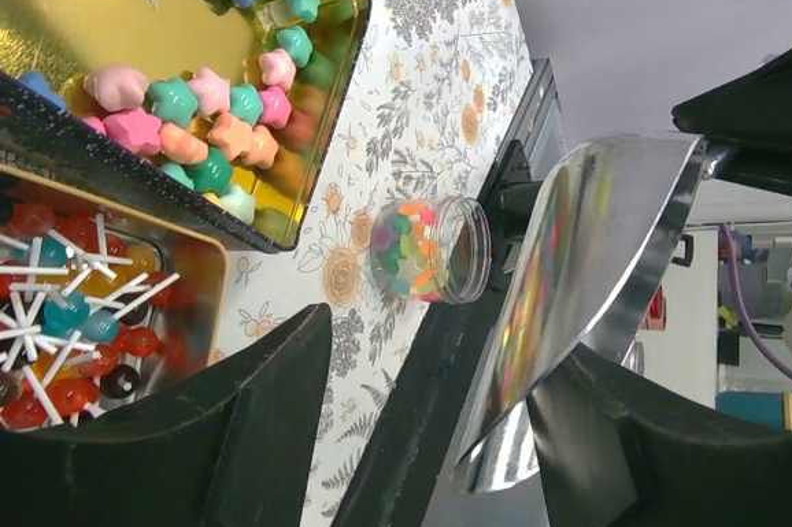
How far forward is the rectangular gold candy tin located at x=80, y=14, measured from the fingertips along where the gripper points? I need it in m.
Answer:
0.14
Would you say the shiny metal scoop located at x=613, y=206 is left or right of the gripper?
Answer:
right
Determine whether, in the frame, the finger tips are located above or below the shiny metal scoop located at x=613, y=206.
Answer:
below
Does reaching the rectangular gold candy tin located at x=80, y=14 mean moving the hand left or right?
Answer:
left
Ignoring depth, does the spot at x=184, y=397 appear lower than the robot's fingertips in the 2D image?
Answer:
yes
